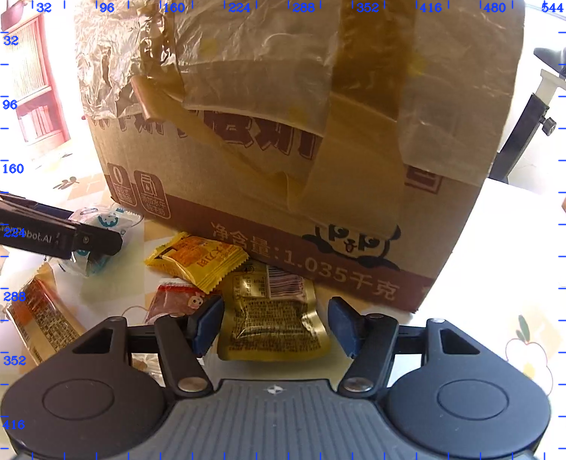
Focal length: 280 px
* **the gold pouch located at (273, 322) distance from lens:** 133 mm
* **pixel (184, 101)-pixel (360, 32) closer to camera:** pixel (360, 32)
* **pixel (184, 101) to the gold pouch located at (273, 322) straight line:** 124 mm
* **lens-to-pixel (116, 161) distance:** 201 mm
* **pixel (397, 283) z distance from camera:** 147 mm
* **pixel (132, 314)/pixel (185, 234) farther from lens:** pixel (185, 234)
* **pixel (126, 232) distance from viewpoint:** 219 mm
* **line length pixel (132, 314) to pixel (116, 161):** 128 mm
